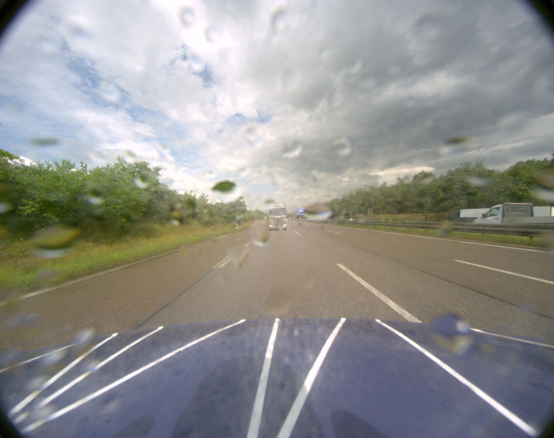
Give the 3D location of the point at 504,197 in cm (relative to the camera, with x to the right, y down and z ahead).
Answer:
(4921, -509, 4226)

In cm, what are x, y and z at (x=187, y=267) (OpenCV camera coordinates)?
(-332, 169, 716)

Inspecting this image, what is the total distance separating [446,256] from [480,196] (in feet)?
196

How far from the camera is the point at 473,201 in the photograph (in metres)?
50.2

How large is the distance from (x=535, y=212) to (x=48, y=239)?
2933 centimetres

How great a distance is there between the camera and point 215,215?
1594 inches

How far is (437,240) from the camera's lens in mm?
11816

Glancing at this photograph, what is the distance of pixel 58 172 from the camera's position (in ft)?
34.4

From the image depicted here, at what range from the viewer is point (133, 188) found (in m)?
16.7

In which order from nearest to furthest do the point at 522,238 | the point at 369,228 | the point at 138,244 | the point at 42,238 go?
the point at 522,238 < the point at 42,238 < the point at 138,244 < the point at 369,228

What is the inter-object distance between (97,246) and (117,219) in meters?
2.59

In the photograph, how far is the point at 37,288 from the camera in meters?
5.08

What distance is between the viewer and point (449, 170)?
7447 cm

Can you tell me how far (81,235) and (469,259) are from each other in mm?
20567

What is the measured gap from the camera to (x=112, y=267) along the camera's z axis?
726 cm

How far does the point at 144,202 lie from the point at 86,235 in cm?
700

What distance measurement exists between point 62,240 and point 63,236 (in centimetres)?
63

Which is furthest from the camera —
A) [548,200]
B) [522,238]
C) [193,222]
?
[548,200]

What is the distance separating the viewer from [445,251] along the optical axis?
340 inches

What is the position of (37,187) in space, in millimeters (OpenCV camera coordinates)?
(-11725, -1617, 9473)

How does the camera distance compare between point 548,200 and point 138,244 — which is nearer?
point 138,244

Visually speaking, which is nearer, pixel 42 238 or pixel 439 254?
pixel 439 254

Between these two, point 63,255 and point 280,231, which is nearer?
point 63,255
